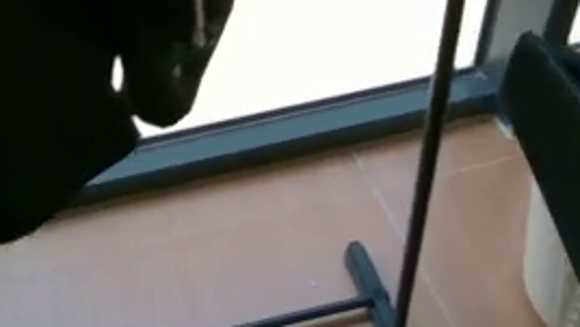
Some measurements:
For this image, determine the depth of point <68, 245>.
1.33 m
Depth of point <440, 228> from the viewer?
1.39 m
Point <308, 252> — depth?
1.34 m
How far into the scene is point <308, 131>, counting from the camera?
1.47 m
